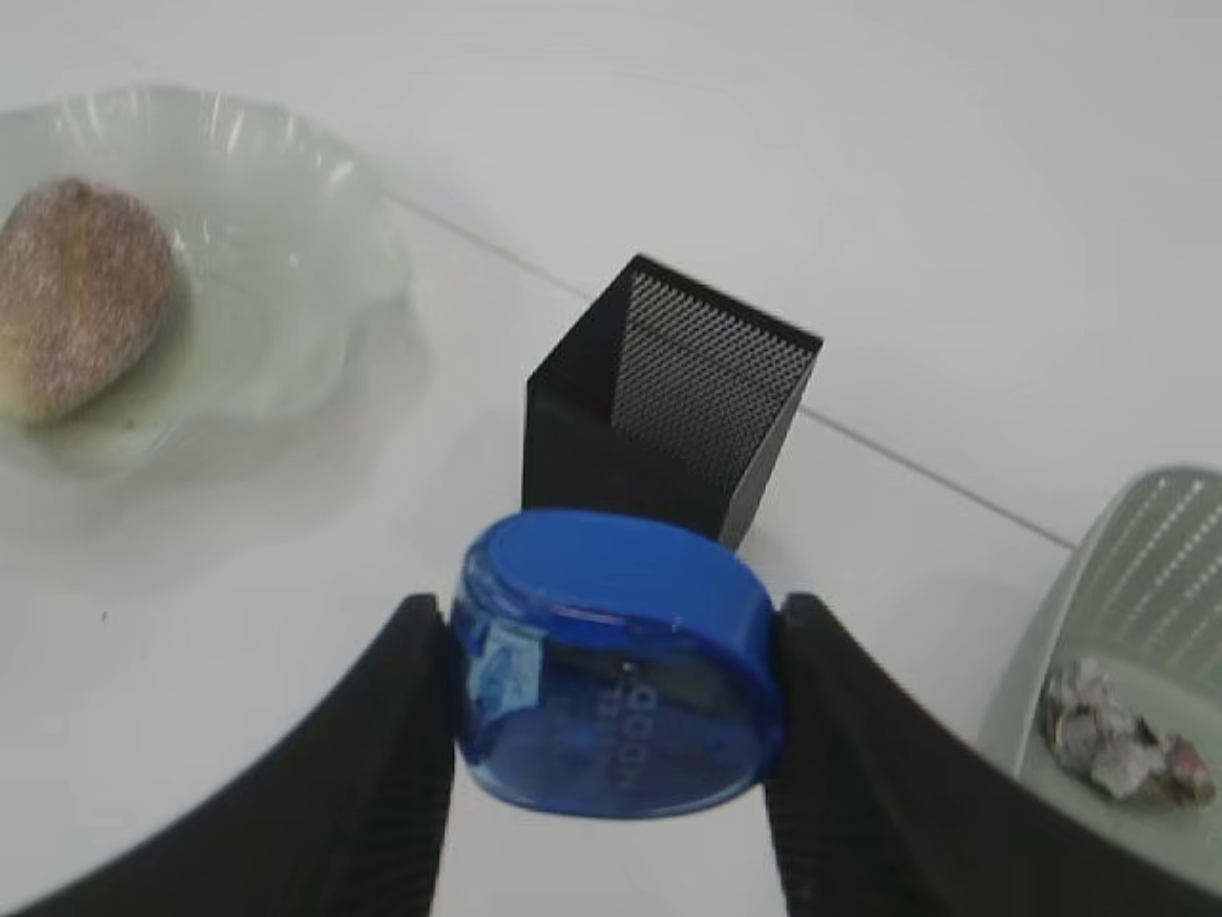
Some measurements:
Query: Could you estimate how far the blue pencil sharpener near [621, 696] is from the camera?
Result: 10.7 centimetres
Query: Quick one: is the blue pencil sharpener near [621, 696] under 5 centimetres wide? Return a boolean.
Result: true
